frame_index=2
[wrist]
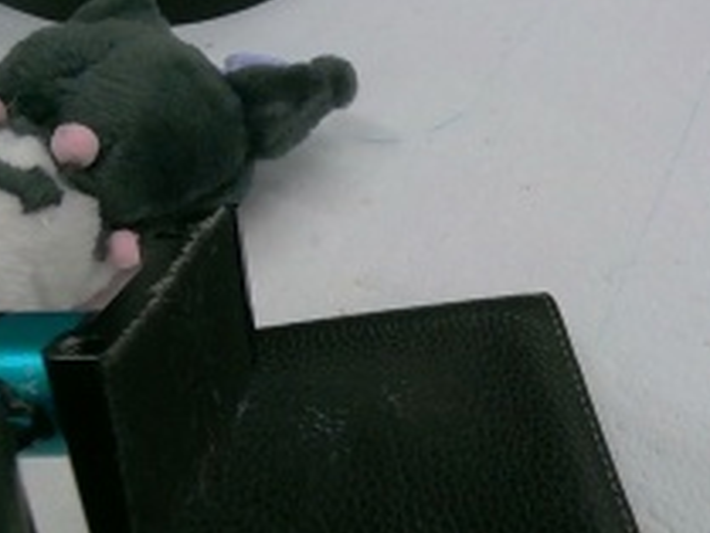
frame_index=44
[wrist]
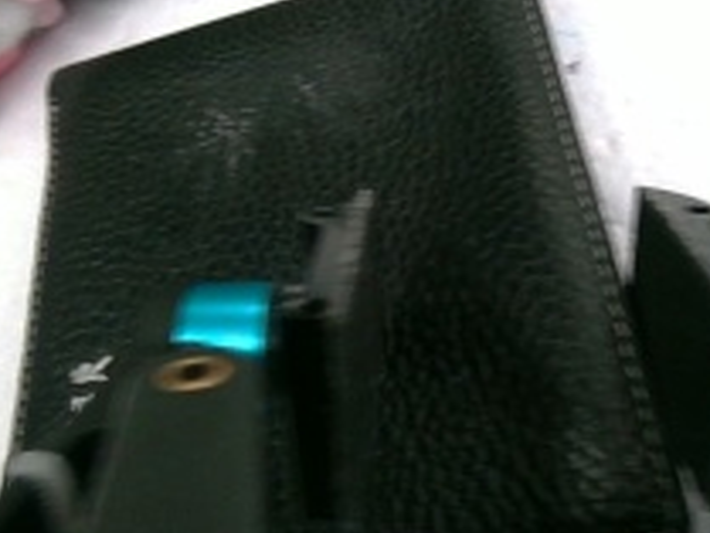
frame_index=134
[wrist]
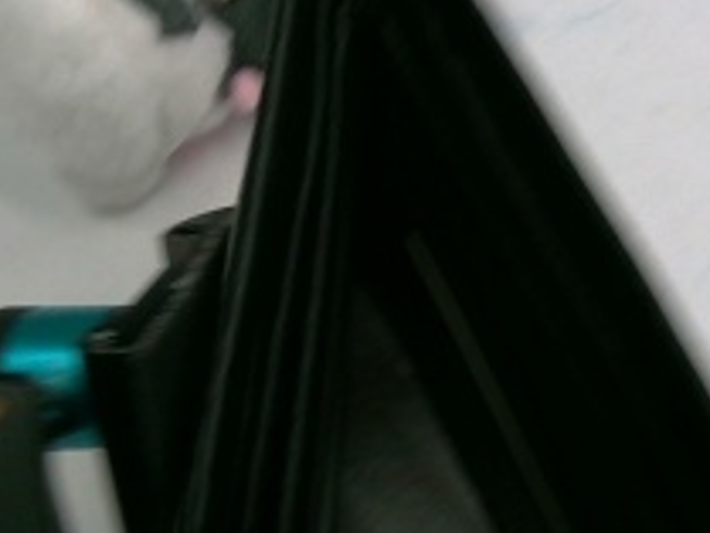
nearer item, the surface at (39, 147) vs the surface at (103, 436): The surface at (103, 436).
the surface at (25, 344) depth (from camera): 3 inches.
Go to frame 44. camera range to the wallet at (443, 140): 4 inches.
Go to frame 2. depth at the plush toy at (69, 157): 7 inches.
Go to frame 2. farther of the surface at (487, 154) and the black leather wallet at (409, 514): The surface at (487, 154).
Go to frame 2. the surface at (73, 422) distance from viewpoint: 3 inches.
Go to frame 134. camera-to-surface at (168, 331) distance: 3 inches.
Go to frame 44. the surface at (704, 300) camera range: 3 inches.
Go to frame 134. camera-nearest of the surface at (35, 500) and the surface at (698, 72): The surface at (35, 500).
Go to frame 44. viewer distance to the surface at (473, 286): 4 inches.
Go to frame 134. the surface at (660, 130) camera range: 8 inches.
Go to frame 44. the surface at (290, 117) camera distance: 5 inches.
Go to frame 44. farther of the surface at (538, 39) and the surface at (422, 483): The surface at (538, 39).
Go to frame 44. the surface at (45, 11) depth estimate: 7 inches.
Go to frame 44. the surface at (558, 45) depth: 6 inches.
